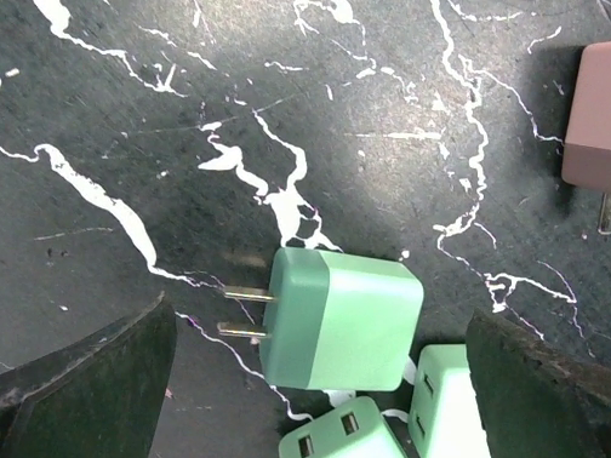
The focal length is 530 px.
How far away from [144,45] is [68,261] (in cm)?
7.1

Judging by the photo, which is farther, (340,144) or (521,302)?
(521,302)

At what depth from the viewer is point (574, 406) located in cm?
8.2

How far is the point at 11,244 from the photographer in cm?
16.5

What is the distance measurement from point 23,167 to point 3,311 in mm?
48

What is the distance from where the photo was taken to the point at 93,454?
3.86 inches

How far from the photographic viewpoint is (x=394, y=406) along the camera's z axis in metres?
0.20

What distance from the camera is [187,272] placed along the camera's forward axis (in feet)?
0.58

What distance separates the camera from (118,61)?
0.15 m

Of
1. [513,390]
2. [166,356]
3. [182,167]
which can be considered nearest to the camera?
[513,390]

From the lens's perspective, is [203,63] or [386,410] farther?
[386,410]

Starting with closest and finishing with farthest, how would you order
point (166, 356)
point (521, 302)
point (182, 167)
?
point (166, 356) → point (182, 167) → point (521, 302)

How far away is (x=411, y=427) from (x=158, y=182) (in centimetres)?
13.0

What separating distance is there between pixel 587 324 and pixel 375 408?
3.69 inches

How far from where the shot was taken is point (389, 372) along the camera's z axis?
0.551 ft

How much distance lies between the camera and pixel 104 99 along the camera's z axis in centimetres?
15.8

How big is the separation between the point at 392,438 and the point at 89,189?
13.0 centimetres

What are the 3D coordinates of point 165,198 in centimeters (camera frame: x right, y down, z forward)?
(-4.4, -1.0, 16.8)

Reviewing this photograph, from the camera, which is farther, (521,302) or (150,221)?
(521,302)

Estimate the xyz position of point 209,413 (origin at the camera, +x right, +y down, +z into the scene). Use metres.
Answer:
(-0.035, 0.068, 0.191)

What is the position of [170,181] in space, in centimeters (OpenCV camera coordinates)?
(-4.2, -1.5, 16.7)

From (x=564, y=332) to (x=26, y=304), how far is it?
0.648 ft

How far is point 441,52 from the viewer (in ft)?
0.55
